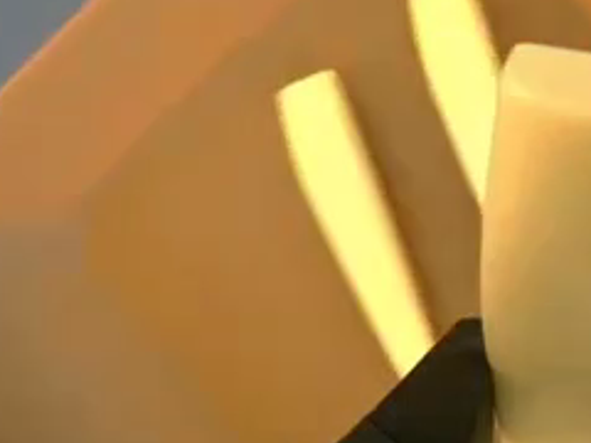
[INFO] the pale yellow utensil @ (567, 264) distance to camera (m): 0.078
[INFO] point (161, 23) depth estimate (m): 0.246
[INFO] camera depth of point (503, 333) (m): 0.086
[INFO] camera depth of point (163, 382) (m): 0.253
[INFO] measured depth of point (65, 264) (m): 0.262
[INFO] depth reading for point (188, 8) (m): 0.242
